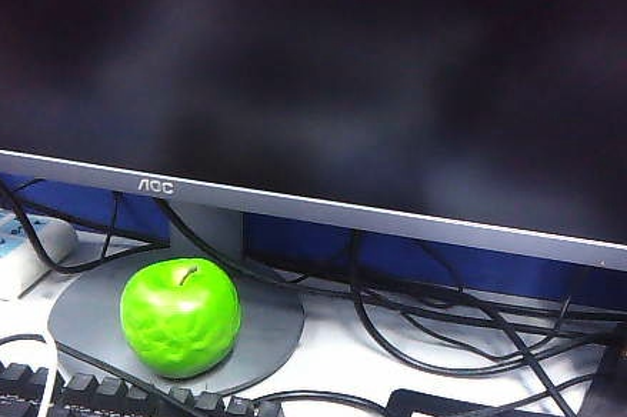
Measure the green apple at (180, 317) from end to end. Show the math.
True size: about 7.7 cm
Edge pixels: (123, 332), (238, 303)
Apparent size = sqrt((238 - 123)^2 + (332 - 303)^2) = 119 px
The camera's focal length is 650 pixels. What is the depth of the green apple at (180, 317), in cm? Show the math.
Depth = focal length * true size / apparent size = 650 * 7.7 / 119 = 42.1 cm
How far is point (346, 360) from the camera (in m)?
0.503
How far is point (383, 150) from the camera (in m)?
0.385
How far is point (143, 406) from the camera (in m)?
0.395
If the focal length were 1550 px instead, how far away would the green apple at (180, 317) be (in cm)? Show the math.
Depth = focal length * true size / apparent size = 1550 * 7.7 / 119 = 100.3 cm
